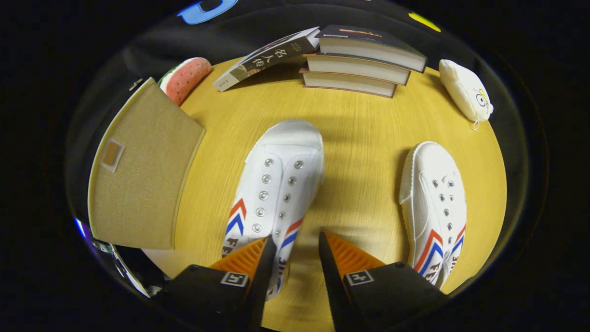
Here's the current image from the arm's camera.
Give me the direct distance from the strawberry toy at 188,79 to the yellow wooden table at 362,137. ~0.558 metres
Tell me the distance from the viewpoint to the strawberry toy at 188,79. ~0.359 metres
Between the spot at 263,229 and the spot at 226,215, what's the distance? ~0.091 metres
